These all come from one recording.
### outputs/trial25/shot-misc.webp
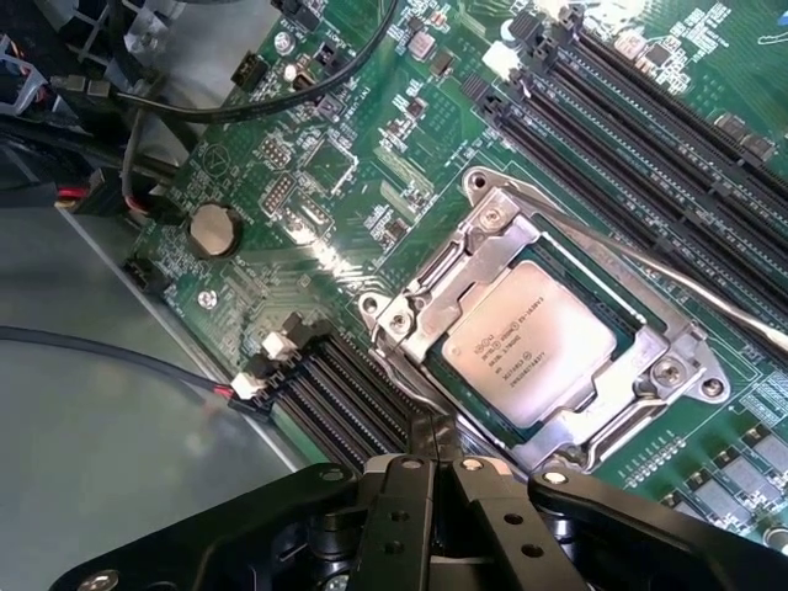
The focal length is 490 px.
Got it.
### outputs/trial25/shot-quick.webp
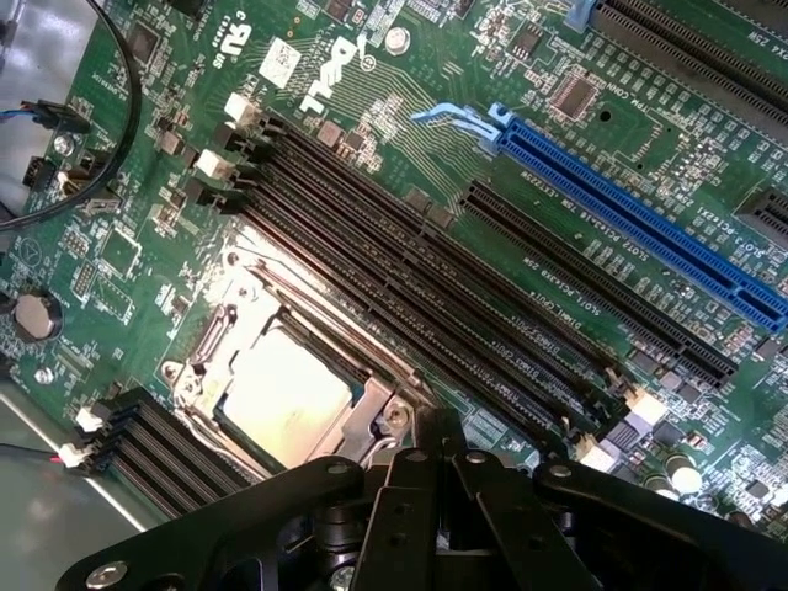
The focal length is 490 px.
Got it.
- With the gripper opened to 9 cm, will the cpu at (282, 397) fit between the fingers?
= yes
